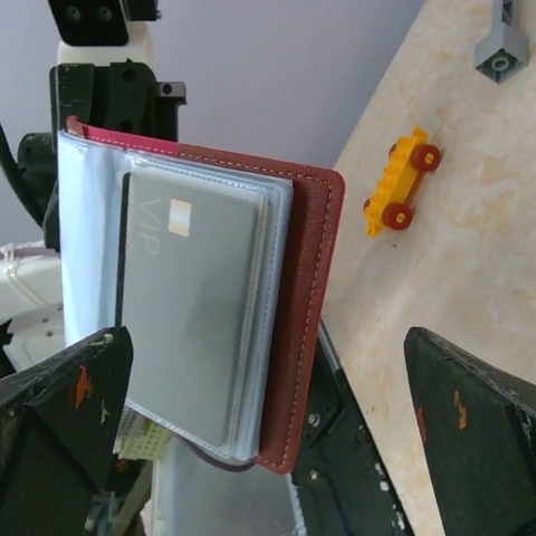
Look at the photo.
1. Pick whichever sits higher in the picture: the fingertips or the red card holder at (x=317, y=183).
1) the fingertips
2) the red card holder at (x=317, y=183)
2
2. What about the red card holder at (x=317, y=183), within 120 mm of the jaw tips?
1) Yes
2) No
1
